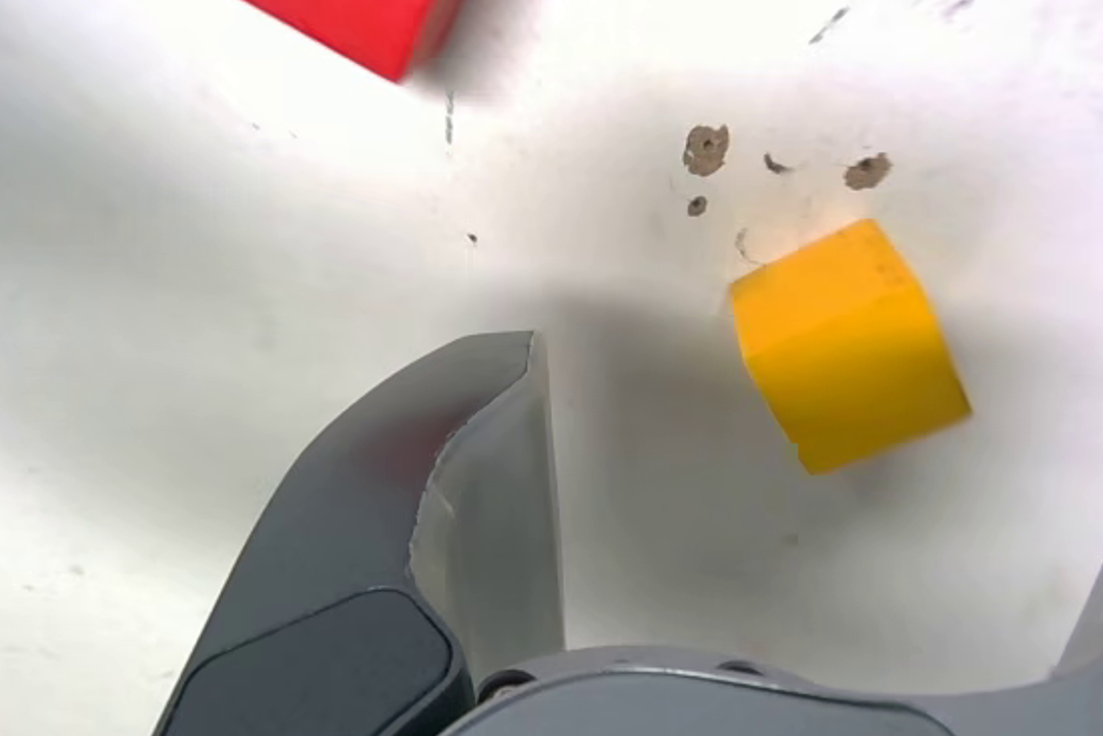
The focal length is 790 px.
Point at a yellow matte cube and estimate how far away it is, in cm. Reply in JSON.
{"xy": [847, 359], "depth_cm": 17.4}
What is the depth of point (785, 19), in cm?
17.6
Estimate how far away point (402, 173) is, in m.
0.205
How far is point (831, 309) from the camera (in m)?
0.173
